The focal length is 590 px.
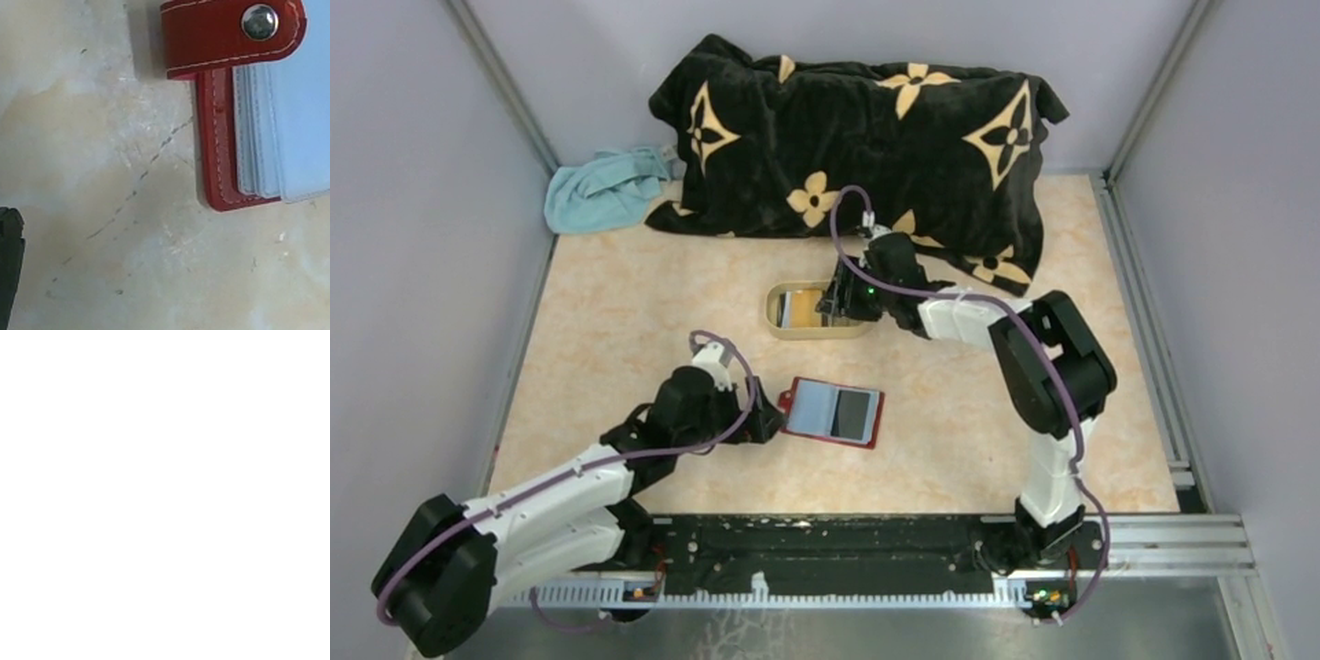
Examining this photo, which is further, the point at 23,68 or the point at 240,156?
the point at 240,156

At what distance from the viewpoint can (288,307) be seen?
8.18 inches

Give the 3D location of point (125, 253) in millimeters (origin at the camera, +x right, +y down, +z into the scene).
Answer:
(-12, 27, 179)

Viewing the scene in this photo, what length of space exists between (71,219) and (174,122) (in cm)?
4.3

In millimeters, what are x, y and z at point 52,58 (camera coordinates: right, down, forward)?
(-31, -30, 165)

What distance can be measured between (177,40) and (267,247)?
0.258 feet

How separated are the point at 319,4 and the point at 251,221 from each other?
0.075 metres

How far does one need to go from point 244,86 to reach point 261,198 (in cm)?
3.7

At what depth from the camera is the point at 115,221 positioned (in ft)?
0.581

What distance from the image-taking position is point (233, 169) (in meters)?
0.186

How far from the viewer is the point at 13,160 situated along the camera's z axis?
0.162 metres

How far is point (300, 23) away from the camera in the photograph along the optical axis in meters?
0.153

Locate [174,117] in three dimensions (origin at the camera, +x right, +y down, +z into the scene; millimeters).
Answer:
(3, -15, 182)

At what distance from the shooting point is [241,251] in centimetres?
19.7

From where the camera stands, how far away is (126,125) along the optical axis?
17.6 centimetres

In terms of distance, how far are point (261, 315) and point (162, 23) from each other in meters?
0.104

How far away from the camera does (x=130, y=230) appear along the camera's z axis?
17.9 cm

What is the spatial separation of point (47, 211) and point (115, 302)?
0.035 m

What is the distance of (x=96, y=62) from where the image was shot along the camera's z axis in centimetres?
17.0

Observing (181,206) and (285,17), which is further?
(181,206)
